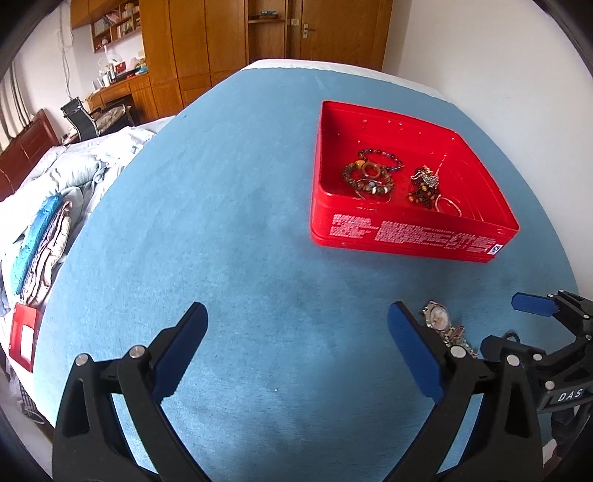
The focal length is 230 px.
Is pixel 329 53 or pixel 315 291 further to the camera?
pixel 329 53

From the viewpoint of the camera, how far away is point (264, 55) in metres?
1.655

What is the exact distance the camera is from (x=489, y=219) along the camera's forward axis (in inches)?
8.95

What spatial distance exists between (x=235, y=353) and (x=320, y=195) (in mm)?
140

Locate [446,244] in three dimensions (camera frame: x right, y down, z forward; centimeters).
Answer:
(15.1, 0.0, 19.7)

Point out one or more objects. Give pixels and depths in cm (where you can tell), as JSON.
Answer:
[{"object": "wardrobe", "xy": [208, 40]}, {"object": "blue cloth", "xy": [230, 230], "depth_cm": 22.8}]

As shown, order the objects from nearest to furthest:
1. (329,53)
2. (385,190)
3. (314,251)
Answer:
1. (314,251)
2. (385,190)
3. (329,53)

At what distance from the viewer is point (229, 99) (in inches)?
18.45

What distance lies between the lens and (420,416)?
0.412 feet

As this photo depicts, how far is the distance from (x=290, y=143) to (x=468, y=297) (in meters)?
0.322

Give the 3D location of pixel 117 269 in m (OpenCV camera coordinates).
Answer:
(-0.199, 0.028, 0.191)

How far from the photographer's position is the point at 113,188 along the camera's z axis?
0.895ft

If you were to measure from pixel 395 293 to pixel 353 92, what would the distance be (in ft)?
1.956

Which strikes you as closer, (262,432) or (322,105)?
(262,432)

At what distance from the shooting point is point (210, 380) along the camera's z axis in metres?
0.142

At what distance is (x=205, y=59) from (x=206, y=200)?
7.111 feet

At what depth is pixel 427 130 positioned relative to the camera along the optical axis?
30.5 cm

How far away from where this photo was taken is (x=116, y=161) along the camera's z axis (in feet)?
2.914
